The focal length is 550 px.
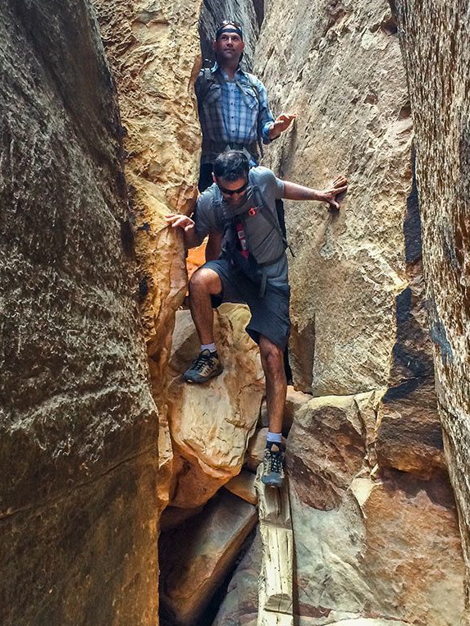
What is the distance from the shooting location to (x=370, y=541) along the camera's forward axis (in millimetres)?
2741

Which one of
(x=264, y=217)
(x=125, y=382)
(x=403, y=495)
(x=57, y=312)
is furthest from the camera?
(x=264, y=217)

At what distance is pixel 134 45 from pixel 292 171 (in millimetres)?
1369

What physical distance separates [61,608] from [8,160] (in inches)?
53.7

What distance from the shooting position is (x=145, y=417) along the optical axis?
92.0 inches

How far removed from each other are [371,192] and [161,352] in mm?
1384

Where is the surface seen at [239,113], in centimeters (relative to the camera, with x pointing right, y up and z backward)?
(3, 142, -384)

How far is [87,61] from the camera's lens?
94.6 inches

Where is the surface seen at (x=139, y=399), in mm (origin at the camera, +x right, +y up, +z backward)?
(-391, -350, -2295)

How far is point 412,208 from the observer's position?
2511mm

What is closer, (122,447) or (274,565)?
(122,447)

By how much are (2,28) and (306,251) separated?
2284 millimetres

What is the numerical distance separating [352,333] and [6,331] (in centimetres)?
188

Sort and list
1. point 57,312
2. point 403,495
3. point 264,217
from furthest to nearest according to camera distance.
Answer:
1. point 264,217
2. point 403,495
3. point 57,312

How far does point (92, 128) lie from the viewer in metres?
2.39

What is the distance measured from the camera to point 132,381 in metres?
2.28

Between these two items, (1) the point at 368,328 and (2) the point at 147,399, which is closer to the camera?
(2) the point at 147,399

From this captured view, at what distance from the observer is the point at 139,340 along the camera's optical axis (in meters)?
2.51

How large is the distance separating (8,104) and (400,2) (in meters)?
1.68

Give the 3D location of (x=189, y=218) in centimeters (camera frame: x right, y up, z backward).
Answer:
(-24, 51, -291)

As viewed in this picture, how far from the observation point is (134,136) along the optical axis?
9.97ft

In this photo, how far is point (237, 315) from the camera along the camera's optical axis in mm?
3733

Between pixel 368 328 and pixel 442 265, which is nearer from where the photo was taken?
pixel 442 265
